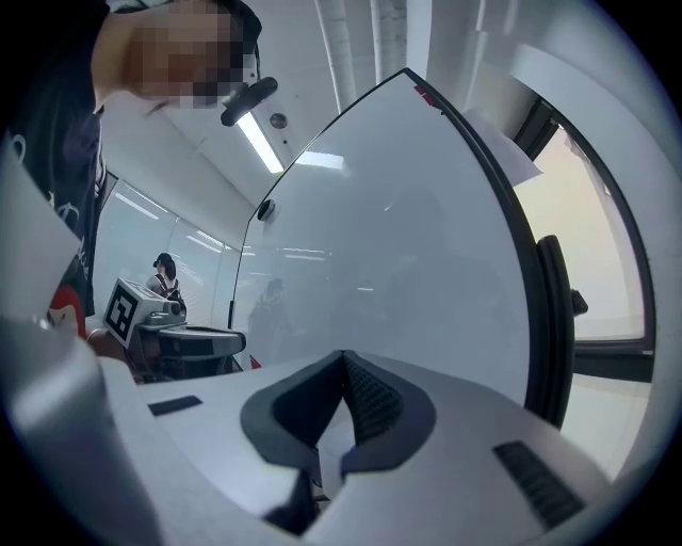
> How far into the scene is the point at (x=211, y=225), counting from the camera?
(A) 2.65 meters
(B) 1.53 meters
A
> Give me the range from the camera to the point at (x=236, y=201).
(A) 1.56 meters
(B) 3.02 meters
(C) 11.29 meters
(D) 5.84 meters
B
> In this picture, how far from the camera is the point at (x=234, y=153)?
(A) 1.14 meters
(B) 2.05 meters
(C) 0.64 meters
B
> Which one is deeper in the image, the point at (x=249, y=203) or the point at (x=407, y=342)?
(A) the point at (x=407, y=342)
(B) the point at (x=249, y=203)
B
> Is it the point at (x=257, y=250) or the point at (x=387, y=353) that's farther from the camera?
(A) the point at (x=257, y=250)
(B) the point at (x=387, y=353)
A
